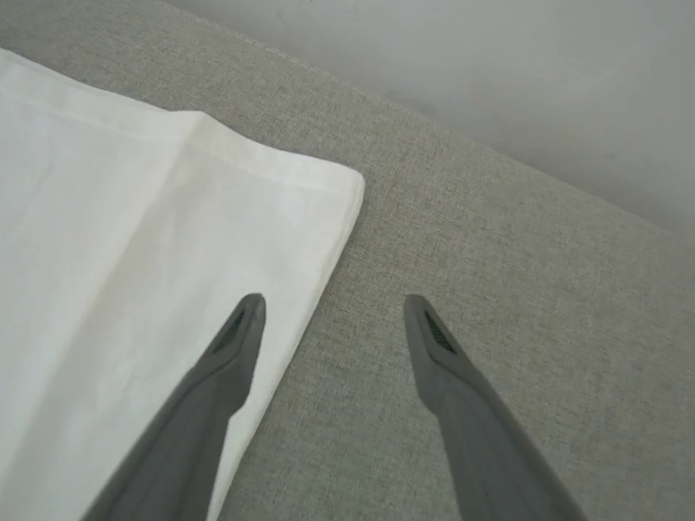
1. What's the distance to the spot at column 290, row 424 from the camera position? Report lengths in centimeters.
Roughly 15.0 cm.
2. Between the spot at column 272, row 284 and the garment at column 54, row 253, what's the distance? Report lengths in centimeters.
That's roughly 9.4 cm.
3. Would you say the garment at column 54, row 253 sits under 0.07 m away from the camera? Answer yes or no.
no
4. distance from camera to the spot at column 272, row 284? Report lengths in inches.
About 6.3 in from the camera.
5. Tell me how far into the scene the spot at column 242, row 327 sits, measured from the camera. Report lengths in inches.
The depth is 3.6 in.
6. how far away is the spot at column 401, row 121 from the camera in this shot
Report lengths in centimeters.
Around 21.2 cm.
